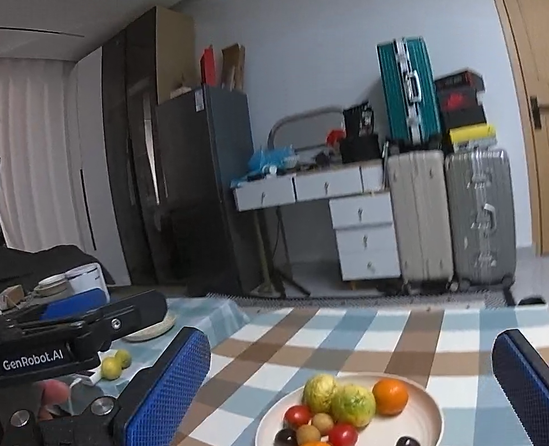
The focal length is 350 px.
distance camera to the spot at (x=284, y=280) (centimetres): 282.2
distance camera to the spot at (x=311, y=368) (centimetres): 50.0
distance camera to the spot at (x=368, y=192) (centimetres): 198.8
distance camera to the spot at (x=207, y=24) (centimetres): 314.0
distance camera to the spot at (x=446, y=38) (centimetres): 221.7
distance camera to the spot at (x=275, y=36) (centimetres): 283.5
